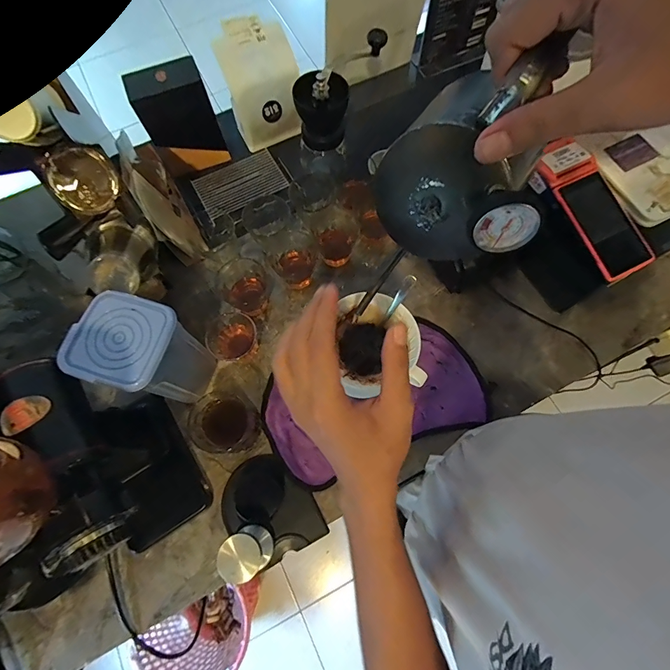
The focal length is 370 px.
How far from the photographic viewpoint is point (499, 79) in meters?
0.194

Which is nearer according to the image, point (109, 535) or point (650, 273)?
point (109, 535)

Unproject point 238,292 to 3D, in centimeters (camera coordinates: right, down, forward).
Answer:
(-16.0, -7.0, 60.5)

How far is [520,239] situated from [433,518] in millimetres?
319

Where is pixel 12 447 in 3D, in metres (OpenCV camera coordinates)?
(-0.233, 0.081, 0.264)

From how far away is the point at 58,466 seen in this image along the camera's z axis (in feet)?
1.159

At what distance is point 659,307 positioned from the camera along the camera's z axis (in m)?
0.607

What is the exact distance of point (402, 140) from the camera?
221 mm

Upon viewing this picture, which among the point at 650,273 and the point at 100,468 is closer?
the point at 100,468

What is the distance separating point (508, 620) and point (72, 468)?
394mm

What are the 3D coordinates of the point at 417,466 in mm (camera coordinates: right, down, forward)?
(123, 196, 543)

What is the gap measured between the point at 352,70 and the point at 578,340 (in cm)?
66.8

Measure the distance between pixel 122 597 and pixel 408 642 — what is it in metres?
0.417

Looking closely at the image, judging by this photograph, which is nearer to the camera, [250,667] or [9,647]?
[9,647]

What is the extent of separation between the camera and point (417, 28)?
744mm

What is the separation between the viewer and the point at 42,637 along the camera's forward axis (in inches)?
18.68

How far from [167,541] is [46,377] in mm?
280

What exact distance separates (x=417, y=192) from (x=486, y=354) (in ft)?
1.390

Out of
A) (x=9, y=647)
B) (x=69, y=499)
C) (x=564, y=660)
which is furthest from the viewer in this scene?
(x=9, y=647)

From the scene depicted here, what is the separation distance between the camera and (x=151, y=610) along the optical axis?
0.488 metres

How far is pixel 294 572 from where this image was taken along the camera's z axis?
129.4 cm

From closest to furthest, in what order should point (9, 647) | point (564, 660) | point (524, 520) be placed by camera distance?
point (564, 660)
point (524, 520)
point (9, 647)

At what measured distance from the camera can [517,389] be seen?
0.574m
